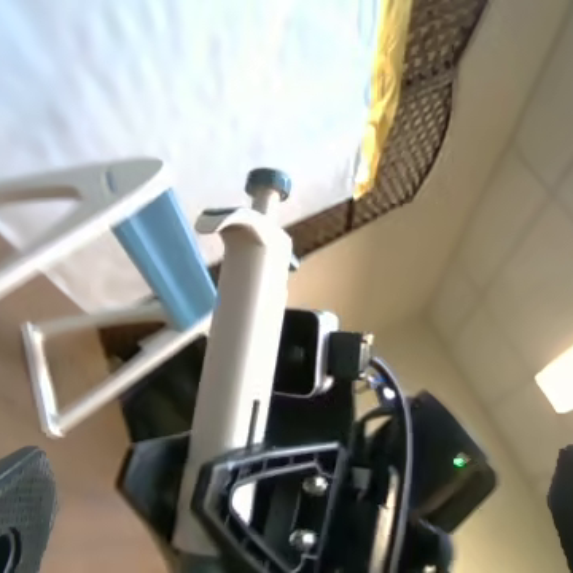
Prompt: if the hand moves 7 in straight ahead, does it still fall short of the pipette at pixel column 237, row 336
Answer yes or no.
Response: no

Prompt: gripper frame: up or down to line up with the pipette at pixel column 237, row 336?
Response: down

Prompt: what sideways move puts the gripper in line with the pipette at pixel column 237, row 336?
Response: 25 mm to the left

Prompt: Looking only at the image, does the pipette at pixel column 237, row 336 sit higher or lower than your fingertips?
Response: higher

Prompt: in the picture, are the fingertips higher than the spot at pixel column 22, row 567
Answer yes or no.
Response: yes

